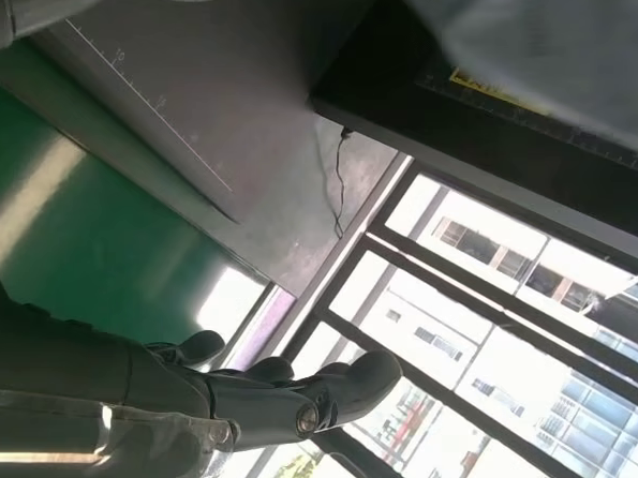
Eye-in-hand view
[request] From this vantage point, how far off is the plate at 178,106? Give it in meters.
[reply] 0.324
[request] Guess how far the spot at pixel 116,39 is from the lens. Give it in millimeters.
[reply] 257
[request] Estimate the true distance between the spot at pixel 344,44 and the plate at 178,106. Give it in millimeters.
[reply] 205
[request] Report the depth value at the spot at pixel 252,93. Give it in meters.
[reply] 0.387
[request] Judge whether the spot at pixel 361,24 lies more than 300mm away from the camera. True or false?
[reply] True
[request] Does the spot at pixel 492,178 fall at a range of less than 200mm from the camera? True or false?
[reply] False
